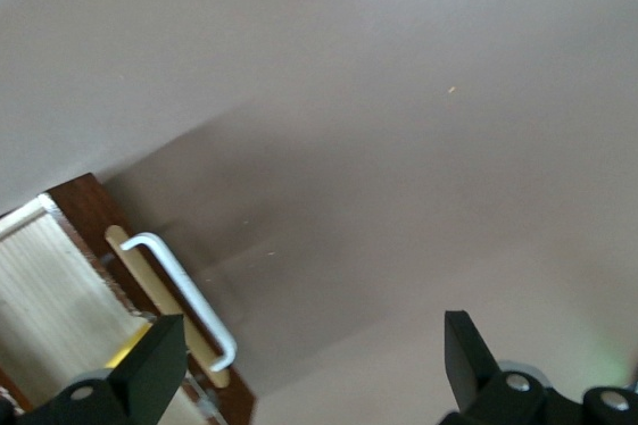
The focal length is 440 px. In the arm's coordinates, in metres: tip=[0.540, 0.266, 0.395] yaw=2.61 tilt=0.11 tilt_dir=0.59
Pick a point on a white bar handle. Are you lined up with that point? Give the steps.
White bar handle: at (156, 244)
Spot straight below the gripper: (348, 138)
Error right in the image ≈ -0.189 m
Error up in the image ≈ -0.080 m
Image right, in the arm's axes = (cos(yaw), sin(yaw)) = (cos(2.61), sin(2.61)) = (-0.862, 0.507)
Image up, in the arm's axes = (-sin(yaw), cos(yaw)) = (-0.507, -0.862)
Move = error right × image right + error up × image up = -0.189 × (-0.862, 0.507) + (-0.080) × (-0.507, -0.862) = (0.203, -0.027) m
New position = tip + move = (0.540, 0.266) + (0.203, -0.027) = (0.743, 0.239) m
Length of the move = √(0.203² + (-0.027)²) = 0.205 m
Lined up (within 0.02 m)? 0.205 ≥ 0.02, so no
